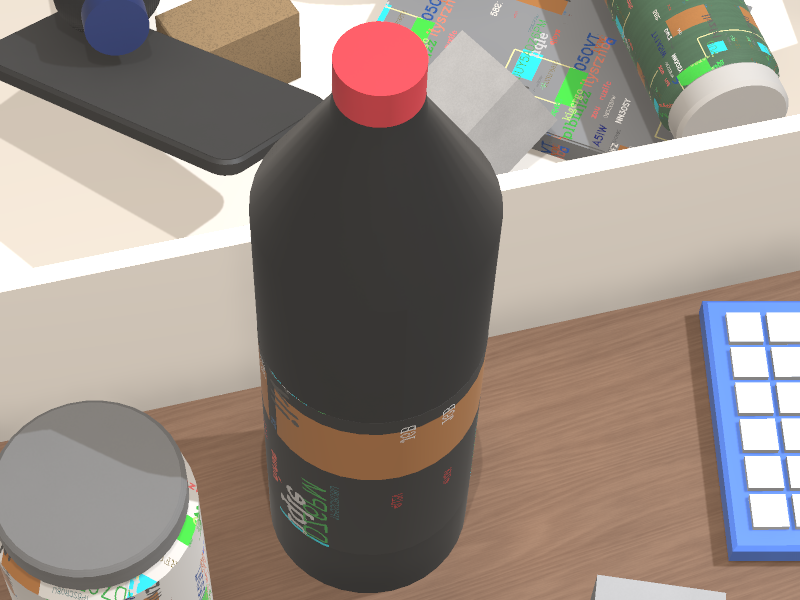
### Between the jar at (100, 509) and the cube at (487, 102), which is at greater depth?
The cube

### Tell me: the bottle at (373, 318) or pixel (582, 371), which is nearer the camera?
The bottle at (373, 318)

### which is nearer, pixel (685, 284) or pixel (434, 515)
Pixel (434, 515)

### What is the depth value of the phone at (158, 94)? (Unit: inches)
Roughly 34.1 inches

